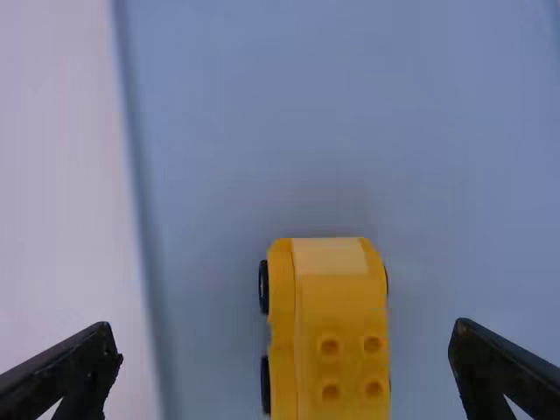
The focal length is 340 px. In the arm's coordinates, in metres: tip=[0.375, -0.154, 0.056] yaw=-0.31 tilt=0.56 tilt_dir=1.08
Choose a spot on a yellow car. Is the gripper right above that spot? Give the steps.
Yellow car: pixel (338, 297)
Spot straight below the gripper: (272, 310)
Error right in the picture ≈ 0.024 m
Error up in the picture ≈ 0.007 m
Picture right, in the arm's axes = (cos(yaw), sin(yaw)) = (cos(-0.31), sin(-0.31)) = (0.952, -0.305)
Picture up, in the arm's axes = (-sin(yaw), cos(yaw)) = (0.305, 0.952)
Move = error right × picture right + error up × picture up = 0.024 × (0.952, -0.305) + 0.007 × (0.305, 0.952) = (0.025, -0.001) m
New position = tip + move = (0.375, -0.154) + (0.025, -0.001) = (0.400, -0.155) m
Distance to move = √(0.025² + (-0.001)²) = 0.025 m
Lined up (within 0.02 m)? 0.025 ≥ 0.02, so no
